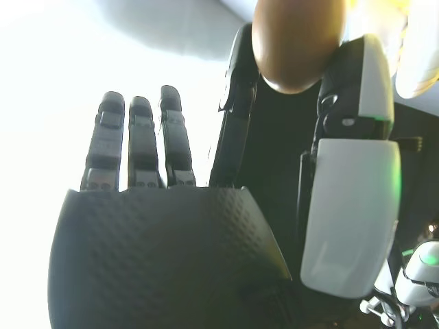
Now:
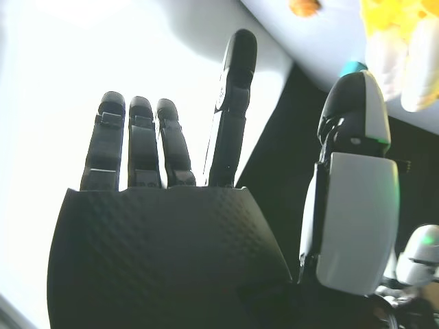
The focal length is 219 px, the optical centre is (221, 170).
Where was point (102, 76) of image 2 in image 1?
[17, 90]
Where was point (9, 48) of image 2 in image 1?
out of view
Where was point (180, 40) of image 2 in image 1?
[115, 31]
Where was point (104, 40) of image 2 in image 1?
[9, 44]
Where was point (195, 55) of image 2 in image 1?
[138, 48]
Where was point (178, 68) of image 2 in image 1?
[118, 66]
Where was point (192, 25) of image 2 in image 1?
[127, 10]
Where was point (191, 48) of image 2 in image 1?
[131, 39]
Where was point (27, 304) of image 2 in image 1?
out of view
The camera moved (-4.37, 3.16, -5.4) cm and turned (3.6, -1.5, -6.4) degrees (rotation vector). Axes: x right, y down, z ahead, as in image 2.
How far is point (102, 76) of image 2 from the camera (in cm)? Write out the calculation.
In image 1: (17, 90)
Lens distortion: too large to triangulate
Depth ~ 29.1 cm
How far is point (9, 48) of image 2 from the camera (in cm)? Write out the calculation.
In image 1: out of view, so can't triangulate
Depth ~ 22.4 cm
